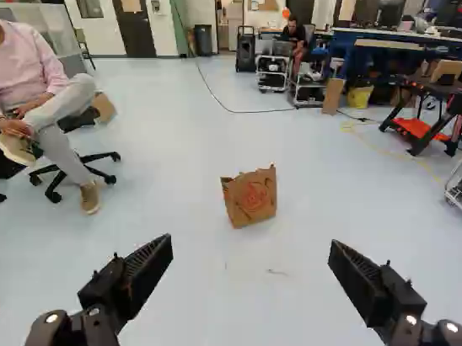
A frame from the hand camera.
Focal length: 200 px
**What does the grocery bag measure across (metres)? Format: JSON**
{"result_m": 0.33}

